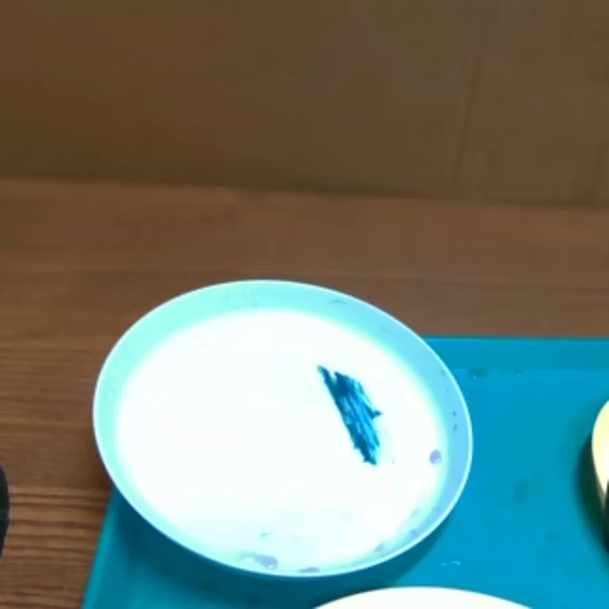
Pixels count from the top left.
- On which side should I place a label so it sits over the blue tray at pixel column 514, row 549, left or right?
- Right
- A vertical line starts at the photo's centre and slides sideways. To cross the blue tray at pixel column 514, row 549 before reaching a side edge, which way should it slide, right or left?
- Right
